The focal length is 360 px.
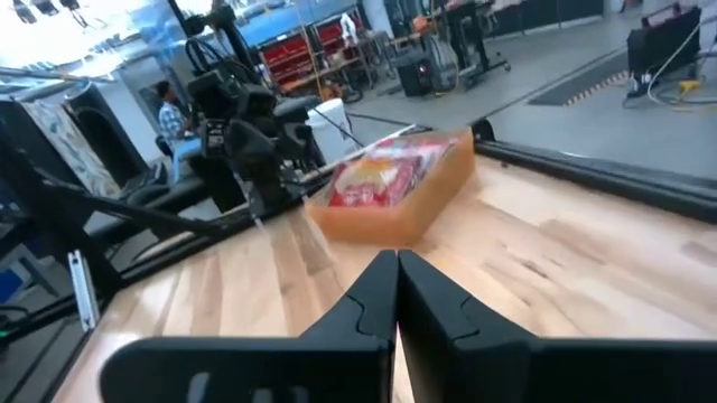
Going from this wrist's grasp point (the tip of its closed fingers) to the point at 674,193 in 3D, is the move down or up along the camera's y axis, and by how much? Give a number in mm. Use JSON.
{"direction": "up", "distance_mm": 31}

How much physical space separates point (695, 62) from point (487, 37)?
297.3 centimetres

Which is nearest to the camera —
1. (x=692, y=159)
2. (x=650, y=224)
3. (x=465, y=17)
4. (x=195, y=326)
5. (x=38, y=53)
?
(x=650, y=224)

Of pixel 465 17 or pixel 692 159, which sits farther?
pixel 465 17

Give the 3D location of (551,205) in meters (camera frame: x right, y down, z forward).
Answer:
(0.230, 0.000, 0.447)

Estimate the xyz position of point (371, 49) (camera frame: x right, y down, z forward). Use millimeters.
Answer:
(94, -2225, 5204)

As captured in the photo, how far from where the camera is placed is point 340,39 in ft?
16.690

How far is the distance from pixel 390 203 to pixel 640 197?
276mm

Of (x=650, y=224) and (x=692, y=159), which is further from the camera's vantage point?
(x=692, y=159)

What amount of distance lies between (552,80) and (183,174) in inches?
153.69

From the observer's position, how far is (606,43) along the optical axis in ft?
14.047

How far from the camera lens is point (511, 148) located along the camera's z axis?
60.1cm

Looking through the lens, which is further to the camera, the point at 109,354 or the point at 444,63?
the point at 444,63

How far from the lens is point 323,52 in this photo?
16.698 feet

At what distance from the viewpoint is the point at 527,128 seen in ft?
10.171

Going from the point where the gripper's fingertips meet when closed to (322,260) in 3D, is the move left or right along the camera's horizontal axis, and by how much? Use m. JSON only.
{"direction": "left", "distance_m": 0.072}

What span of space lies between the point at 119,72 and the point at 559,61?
515.7 cm

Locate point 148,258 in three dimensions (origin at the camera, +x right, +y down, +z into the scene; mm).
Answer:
(-452, 110, 757)

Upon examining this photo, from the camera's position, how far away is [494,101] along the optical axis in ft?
12.600

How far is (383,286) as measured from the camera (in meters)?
0.080

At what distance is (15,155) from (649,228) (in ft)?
2.886

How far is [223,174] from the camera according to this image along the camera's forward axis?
1.063 metres

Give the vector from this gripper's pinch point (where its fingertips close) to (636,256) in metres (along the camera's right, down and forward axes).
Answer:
(0.238, 0.029, 0.221)

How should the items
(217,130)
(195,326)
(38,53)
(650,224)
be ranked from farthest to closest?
(38,53)
(217,130)
(195,326)
(650,224)

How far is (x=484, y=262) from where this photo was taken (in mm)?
399

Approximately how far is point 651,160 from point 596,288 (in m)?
2.298

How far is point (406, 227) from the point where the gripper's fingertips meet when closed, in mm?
354
